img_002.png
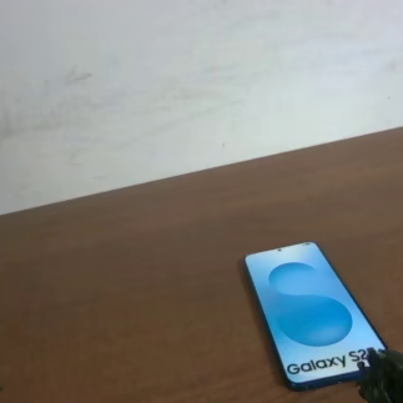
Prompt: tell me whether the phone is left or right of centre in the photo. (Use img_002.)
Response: right

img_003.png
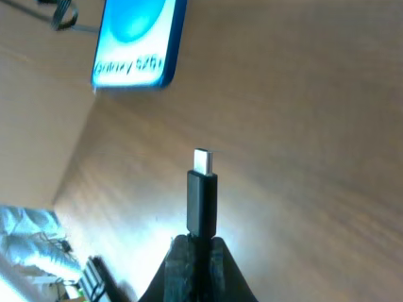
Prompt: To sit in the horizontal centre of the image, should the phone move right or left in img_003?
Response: right

